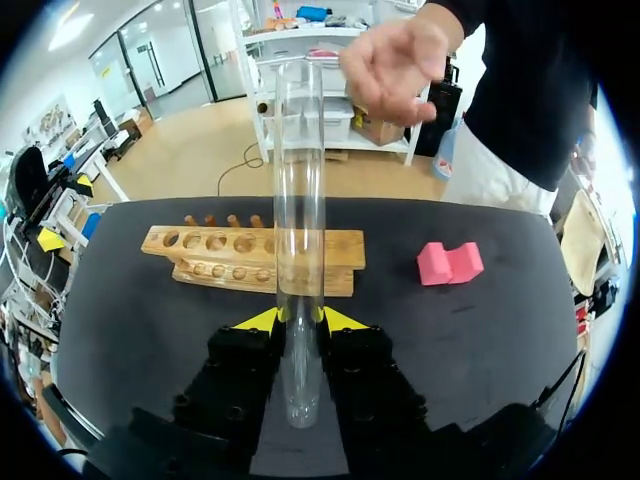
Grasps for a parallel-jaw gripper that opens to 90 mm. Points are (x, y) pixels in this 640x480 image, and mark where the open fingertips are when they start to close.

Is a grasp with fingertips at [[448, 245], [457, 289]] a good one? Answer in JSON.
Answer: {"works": true}

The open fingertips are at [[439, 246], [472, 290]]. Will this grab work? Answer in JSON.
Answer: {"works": true}

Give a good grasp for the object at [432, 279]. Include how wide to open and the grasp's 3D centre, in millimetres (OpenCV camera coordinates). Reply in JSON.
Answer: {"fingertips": [[448, 247], [456, 288]], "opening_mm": 62, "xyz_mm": [195, 46, 232]}

